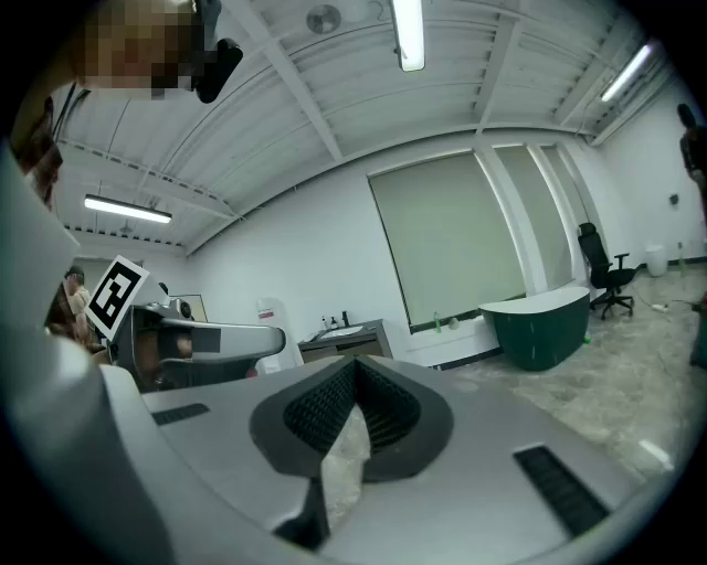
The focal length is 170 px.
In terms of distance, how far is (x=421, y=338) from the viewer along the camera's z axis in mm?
1745

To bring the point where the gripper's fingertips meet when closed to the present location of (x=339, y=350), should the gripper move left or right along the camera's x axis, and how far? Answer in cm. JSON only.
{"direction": "left", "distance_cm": 14.2}

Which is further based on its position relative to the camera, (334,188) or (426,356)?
(334,188)

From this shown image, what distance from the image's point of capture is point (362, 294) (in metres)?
1.909

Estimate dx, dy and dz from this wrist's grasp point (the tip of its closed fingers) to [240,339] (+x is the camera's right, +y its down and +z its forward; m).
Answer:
(-0.088, -0.003, 0.010)

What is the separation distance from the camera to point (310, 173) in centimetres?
196.7

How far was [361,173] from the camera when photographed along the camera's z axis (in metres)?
1.952

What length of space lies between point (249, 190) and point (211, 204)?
2.070ft

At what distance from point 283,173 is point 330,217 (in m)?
1.015

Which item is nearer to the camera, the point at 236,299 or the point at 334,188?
the point at 334,188

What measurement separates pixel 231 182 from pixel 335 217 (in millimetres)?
1622

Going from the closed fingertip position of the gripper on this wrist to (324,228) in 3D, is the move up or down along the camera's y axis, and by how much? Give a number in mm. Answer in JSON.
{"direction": "up", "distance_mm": 691}

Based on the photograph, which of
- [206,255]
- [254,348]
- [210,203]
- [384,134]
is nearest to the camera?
[254,348]

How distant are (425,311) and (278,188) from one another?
2563 mm

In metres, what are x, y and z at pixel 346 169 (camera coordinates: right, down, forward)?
(-0.130, -1.476, 2.009)

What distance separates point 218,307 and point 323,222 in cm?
262.1

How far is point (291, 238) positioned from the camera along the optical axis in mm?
2192

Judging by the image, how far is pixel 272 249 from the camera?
227.9 centimetres

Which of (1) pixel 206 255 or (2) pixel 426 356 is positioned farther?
(1) pixel 206 255

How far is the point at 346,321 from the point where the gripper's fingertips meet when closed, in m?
1.842

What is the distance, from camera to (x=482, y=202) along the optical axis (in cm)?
171.6

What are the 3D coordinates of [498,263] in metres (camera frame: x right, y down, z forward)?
(1.737, -0.191, 1.663)

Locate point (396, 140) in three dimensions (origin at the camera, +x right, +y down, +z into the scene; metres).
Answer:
(0.485, -1.678, 1.653)

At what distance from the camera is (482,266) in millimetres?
1722

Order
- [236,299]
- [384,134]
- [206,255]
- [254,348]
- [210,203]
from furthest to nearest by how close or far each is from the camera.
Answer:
[206,255] → [236,299] → [210,203] → [384,134] → [254,348]

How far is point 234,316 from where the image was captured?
2495mm

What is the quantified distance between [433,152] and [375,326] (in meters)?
2.315
